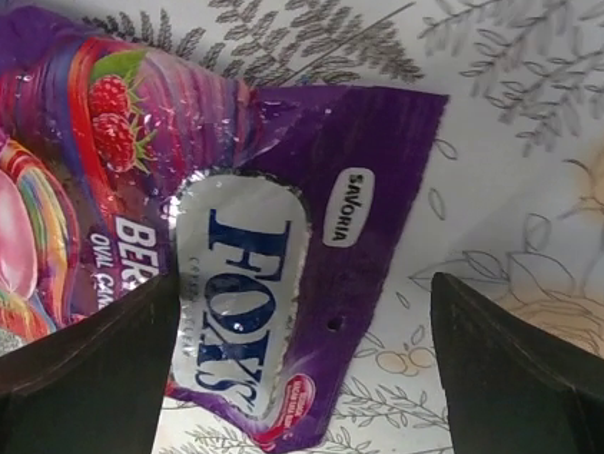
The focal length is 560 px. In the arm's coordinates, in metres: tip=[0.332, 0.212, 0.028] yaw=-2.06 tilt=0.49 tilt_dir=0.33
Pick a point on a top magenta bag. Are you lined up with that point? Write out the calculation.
Top magenta bag: pixel (80, 165)
Spot straight below the gripper: (302, 287)
Error right in the image ≈ -0.051 m
Error up in the image ≈ 0.034 m
Image right, in the arm's axes = (cos(yaw), sin(yaw)) = (cos(-2.06), sin(-2.06)) = (-0.470, -0.883)
Image up, in the arm's axes = (-sin(yaw), cos(yaw)) = (0.883, -0.470)
Move = error right * image right + error up * image up = -0.051 * (-0.470, -0.883) + 0.034 * (0.883, -0.470) = (0.054, 0.029) m
Goal = tip + move = (0.332, 0.212) + (0.054, 0.029) = (0.386, 0.241) m
Distance to move = sqrt(0.054^2 + 0.029^2) = 0.061 m
Lined up (within 0.02 m)? 0.061 >= 0.02, so no
